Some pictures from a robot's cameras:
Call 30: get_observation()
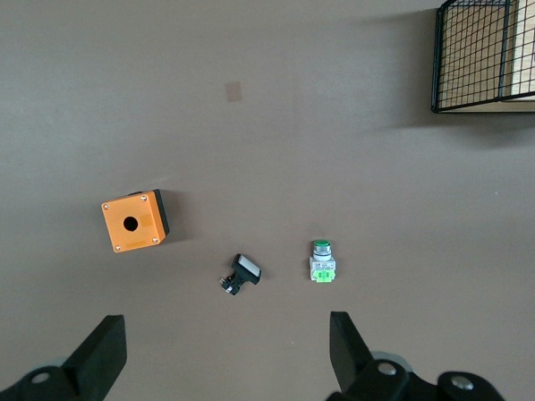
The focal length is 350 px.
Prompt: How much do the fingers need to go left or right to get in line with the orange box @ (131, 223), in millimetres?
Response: 168 millimeters left

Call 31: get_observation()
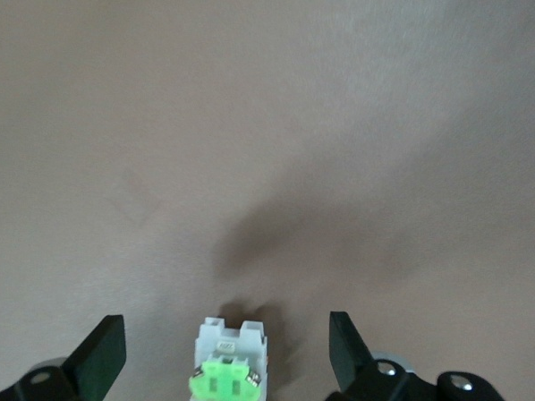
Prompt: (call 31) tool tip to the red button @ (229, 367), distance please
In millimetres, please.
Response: 27 millimeters

